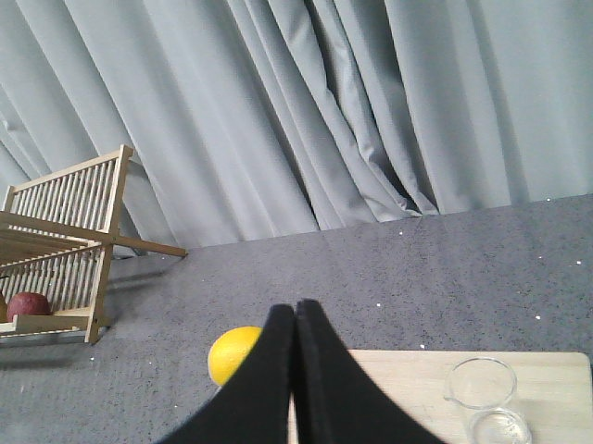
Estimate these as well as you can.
* **camera distance point (92, 114) minus point (480, 227):** 11.2 inches
* **point (62, 230) z-depth:** 30.7 inches
* **depth gap point (94, 160) vs point (328, 391):** 35.4 inches
